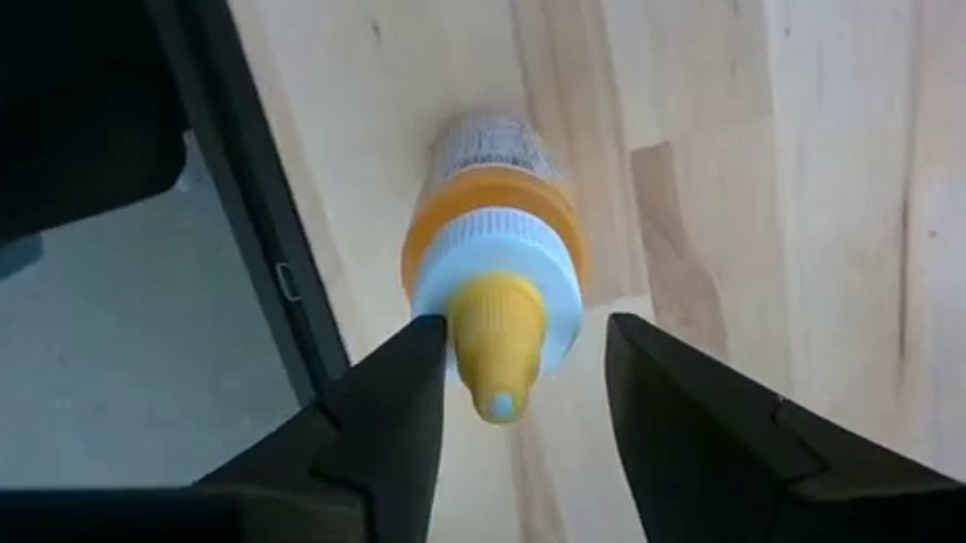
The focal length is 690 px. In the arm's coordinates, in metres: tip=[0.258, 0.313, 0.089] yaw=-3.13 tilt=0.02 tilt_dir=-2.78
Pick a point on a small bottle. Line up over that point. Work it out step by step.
Small bottle: pixel (493, 247)
Going straight down, the gripper lands at: (541, 350)
Gap right in the image ≈ -0.007 m
Gap up in the image ≈ 0.013 m
Image right, in the arm's axes = (cos(yaw), sin(yaw)) = (cos(-3.13), sin(-3.13)) = (-1.000, -0.012)
Image up, in the arm's axes = (-sin(yaw), cos(yaw)) = (0.012, -1.000)
Move = gap right × image right + gap up × image up = -0.007 × (-1.000, -0.012) + 0.013 × (0.012, -1.000) = (0.007, -0.013) m
Target = tip + move = (0.258, 0.313) + (0.007, -0.013) = (0.265, 0.300) m
Length of the move = √(0.007² + (-0.013)²) = 0.015 m
Lined up to begin with (within 0.02 m)? 0.015 < 0.02, so yes
